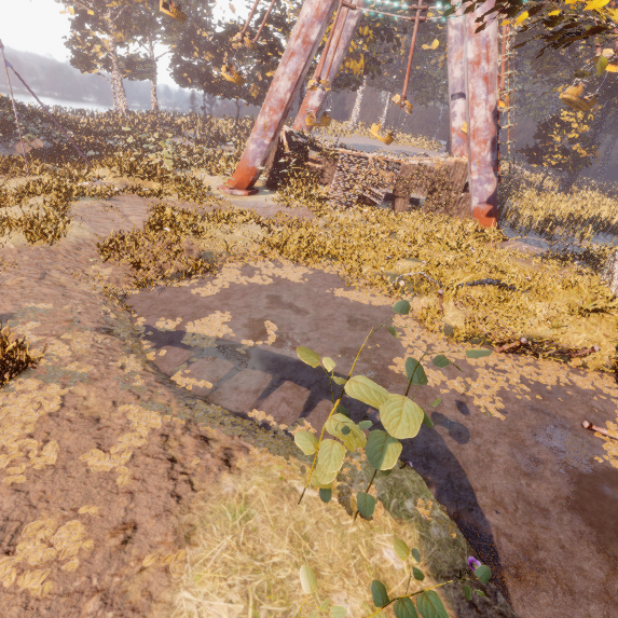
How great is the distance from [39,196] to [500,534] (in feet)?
58.4

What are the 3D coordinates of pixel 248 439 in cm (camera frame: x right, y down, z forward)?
(-97, 210, 560)

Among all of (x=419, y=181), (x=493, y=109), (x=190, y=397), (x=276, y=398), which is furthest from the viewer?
(x=419, y=181)

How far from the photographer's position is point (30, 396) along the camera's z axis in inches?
215

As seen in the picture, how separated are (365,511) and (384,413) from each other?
5.64 ft

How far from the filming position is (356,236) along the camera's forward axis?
1703 cm

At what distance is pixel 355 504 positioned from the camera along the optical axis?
5051mm

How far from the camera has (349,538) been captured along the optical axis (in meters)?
4.59

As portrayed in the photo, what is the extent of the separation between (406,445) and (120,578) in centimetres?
459

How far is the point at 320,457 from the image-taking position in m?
3.74

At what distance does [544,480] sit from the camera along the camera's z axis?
6064 mm

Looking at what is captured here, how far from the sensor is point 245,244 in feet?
45.6

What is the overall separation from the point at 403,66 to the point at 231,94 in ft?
151

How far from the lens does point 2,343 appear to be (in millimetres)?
6031

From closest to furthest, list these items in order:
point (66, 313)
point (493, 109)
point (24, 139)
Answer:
point (66, 313)
point (493, 109)
point (24, 139)

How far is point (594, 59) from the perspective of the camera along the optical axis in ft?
62.7

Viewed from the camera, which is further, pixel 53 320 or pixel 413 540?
pixel 53 320

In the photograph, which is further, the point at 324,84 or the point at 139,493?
the point at 324,84

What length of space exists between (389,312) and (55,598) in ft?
31.0

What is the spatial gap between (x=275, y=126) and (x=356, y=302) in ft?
46.0

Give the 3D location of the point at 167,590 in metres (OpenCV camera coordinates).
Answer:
(-1.45, 2.89, 3.61)

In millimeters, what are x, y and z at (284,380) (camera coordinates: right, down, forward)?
(-529, 1518, 7417)

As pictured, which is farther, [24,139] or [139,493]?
[24,139]
